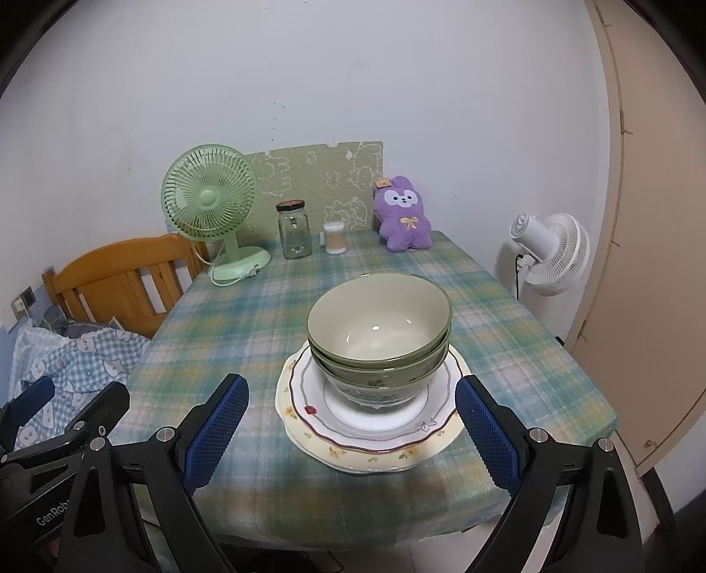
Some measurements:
Depth reading at point <279, 338> (centimeters)? 41.4 cm
Which has the lower depth value, point <367, 243> or point <389, 314>? Point <389, 314>
How much distance separates the camera from point <296, 214> (centimeters)? 62.5 cm
please estimate depth for point <428, 229>
(Unit: centimeters) 68.3 cm
which is deeper point <197, 264> or point <402, 84> Point <197, 264>
